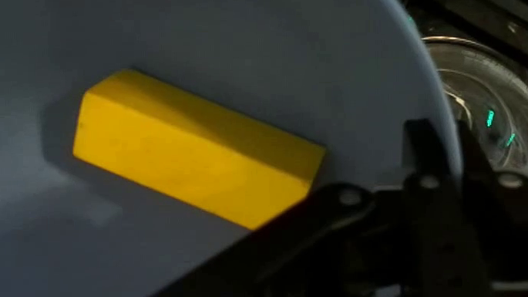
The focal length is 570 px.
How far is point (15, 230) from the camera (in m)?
0.209
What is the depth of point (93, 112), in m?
0.209
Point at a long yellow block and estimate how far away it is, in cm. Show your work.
Position in the image: (196, 149)
Edge pixels: (174, 198), (213, 103)
Size in pixels = √((213 − 174)² + (198 − 103)²) = 103 px
True size ≈ 3.9 cm
Distance from the camera = focal length × true size / size in pixels = 570 × 3.9 / 103 = 21.6 cm
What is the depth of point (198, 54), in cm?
22.1
